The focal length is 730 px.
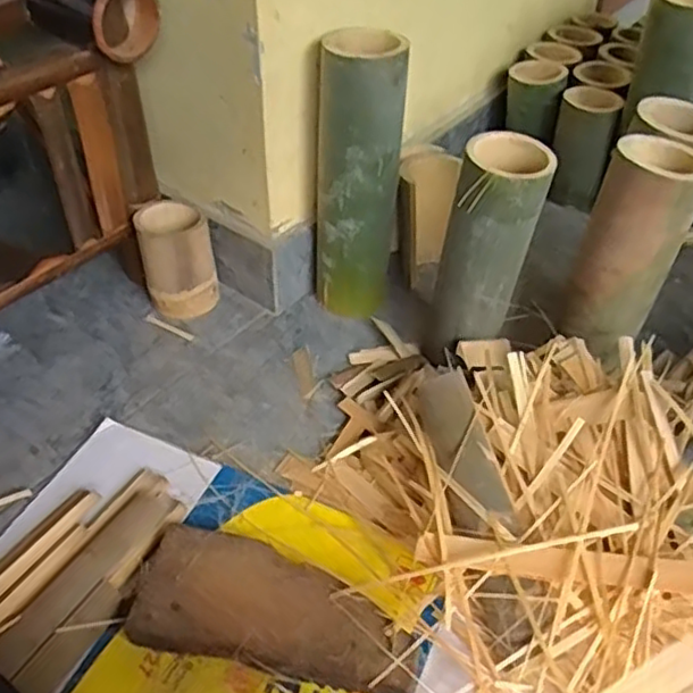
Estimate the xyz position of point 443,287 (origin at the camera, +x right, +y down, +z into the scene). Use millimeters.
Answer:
(103, -62, 774)

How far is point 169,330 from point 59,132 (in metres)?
0.264

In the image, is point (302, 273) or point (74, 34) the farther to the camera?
point (302, 273)

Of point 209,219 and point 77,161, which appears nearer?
point 77,161

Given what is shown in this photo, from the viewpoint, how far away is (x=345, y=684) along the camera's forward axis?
1.886 ft

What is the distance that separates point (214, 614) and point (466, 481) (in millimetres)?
247

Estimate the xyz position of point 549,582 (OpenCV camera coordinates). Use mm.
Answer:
(167, 194, 602)

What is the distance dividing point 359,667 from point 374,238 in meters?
0.482

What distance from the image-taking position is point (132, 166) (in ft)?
2.841

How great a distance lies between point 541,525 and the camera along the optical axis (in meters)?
0.630

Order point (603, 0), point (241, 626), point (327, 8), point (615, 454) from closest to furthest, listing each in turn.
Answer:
1. point (241, 626)
2. point (615, 454)
3. point (327, 8)
4. point (603, 0)

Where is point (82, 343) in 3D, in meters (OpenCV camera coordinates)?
(-0.323, -0.003, 0.894)

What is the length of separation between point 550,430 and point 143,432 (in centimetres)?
42.0

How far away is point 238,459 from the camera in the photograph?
75.8 centimetres

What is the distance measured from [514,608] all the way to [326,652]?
157mm

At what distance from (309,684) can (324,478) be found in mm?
201

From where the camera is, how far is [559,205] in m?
1.140

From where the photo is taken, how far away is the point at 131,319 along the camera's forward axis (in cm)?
91.6

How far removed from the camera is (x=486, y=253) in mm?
723

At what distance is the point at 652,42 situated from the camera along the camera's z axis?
0.935 metres

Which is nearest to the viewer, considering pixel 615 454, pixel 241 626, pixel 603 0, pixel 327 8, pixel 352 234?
pixel 241 626

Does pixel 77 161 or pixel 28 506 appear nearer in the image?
pixel 28 506

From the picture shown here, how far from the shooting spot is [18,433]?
78.3 centimetres
